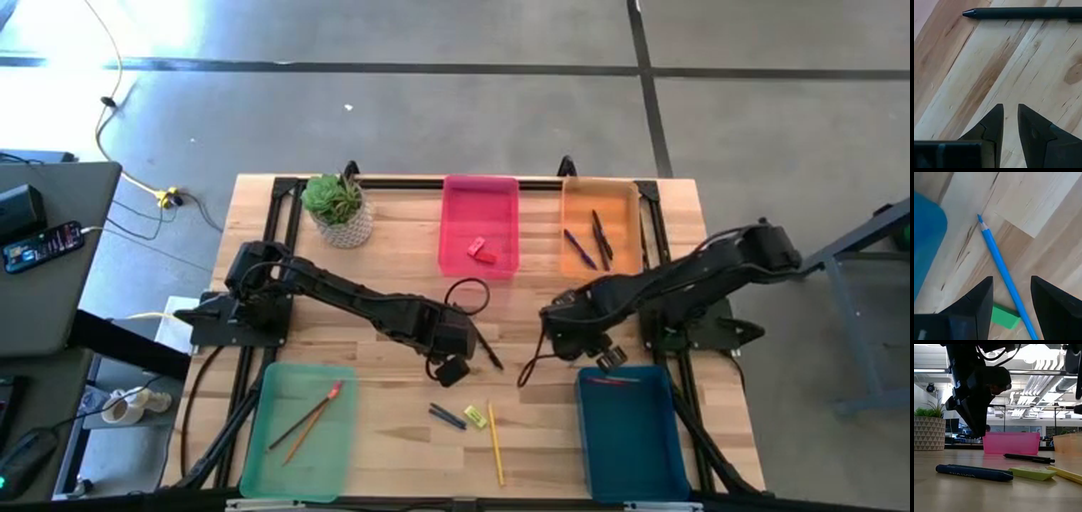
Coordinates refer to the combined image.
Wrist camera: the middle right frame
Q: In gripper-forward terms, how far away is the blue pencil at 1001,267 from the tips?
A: 4.0 centimetres
